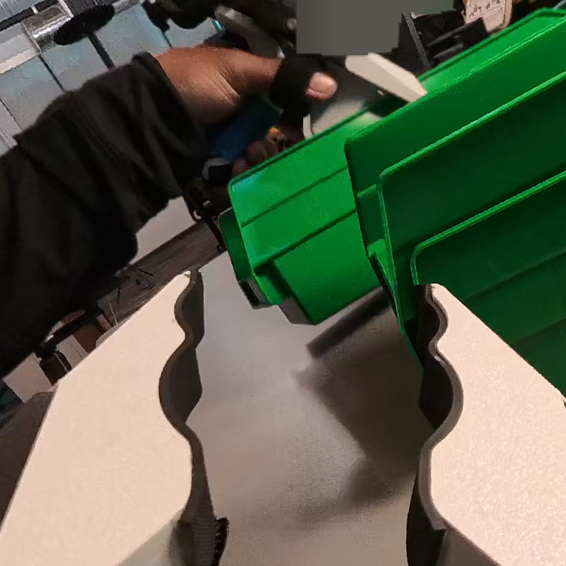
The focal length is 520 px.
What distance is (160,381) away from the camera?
9.5 cm

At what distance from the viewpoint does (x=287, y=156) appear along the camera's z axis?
326mm

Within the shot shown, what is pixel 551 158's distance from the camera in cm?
15.8

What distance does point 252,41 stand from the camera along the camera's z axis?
1.160 ft

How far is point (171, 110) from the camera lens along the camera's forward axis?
34.0 cm

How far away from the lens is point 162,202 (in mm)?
362

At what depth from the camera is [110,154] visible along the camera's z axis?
0.332 m
